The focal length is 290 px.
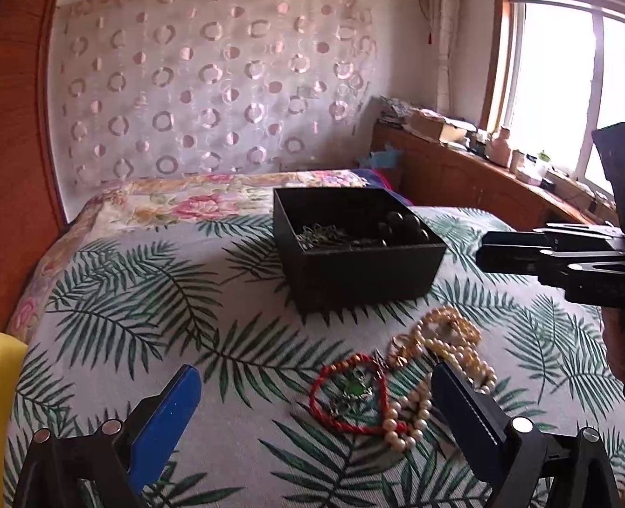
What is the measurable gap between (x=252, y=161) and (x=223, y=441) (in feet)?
6.888

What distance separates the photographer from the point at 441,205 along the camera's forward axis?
165.2cm

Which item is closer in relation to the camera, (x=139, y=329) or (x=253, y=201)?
(x=139, y=329)

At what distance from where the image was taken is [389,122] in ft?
6.810

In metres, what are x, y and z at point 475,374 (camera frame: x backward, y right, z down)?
(-0.178, 0.124, 0.088)

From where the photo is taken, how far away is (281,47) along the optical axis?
5.298 feet

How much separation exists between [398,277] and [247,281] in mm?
131

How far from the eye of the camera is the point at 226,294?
23.5 centimetres

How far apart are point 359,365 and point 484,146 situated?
1.947 metres

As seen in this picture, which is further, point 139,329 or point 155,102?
point 155,102

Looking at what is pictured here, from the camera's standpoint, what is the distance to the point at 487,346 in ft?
0.667

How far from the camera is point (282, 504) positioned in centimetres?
10.3

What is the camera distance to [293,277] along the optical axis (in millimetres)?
228

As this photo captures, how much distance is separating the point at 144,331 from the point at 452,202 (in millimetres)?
1724

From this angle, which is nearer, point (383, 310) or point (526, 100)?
point (383, 310)

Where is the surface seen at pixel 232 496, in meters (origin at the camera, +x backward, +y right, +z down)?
(-0.103, -0.042, 0.122)

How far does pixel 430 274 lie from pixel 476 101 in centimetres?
210.7

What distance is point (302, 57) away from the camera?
1.698 metres

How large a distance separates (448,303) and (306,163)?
6.770 feet

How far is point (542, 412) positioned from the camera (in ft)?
0.473

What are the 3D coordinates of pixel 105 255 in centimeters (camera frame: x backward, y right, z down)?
(-27.0, -23.9, -0.5)

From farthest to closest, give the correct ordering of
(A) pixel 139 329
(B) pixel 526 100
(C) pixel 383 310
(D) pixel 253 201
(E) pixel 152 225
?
(B) pixel 526 100, (D) pixel 253 201, (E) pixel 152 225, (C) pixel 383 310, (A) pixel 139 329

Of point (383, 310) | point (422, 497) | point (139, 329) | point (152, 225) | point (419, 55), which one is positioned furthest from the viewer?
point (419, 55)
